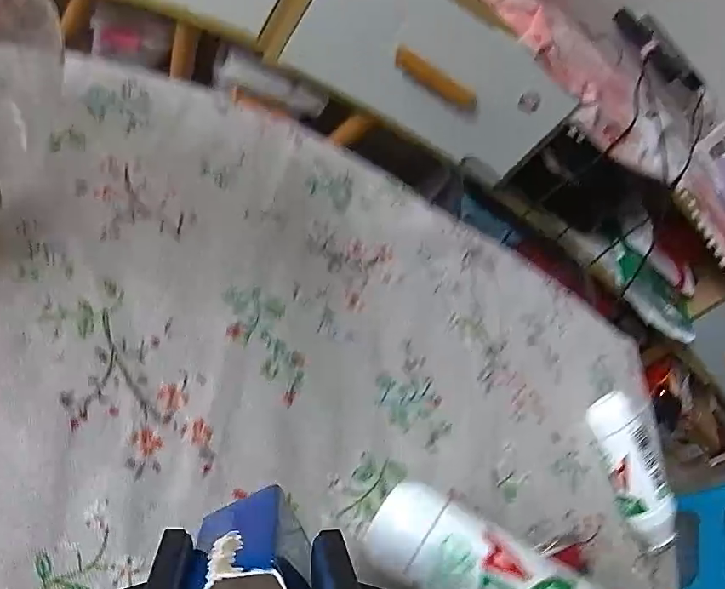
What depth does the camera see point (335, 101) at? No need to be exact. 74 centimetres
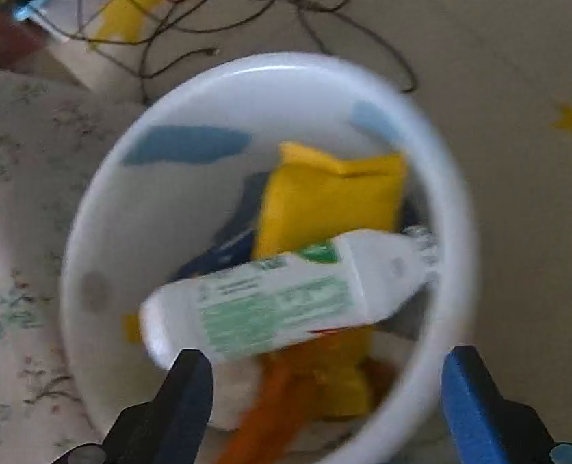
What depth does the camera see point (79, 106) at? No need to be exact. 39 centimetres
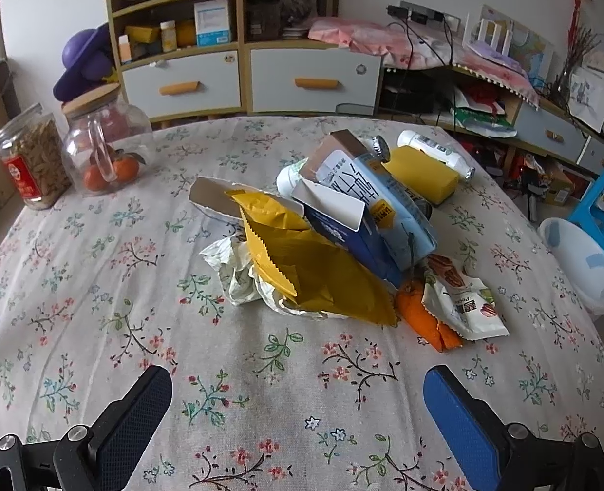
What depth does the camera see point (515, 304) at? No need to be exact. 23 centimetres
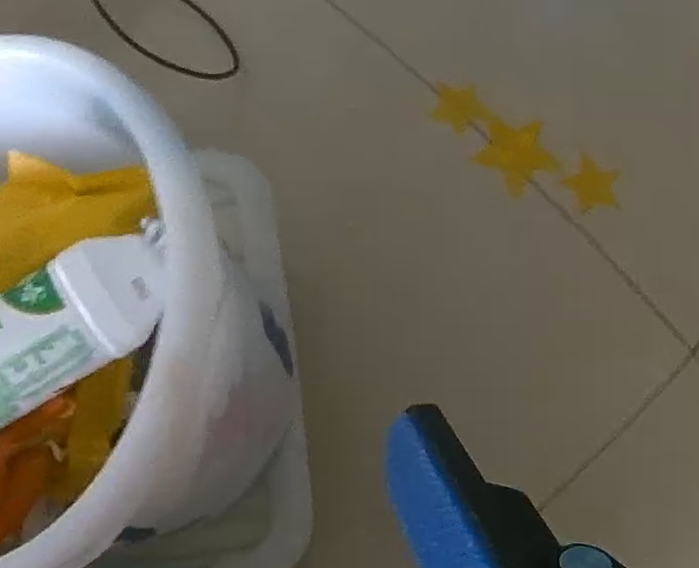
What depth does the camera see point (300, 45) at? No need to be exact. 52 centimetres
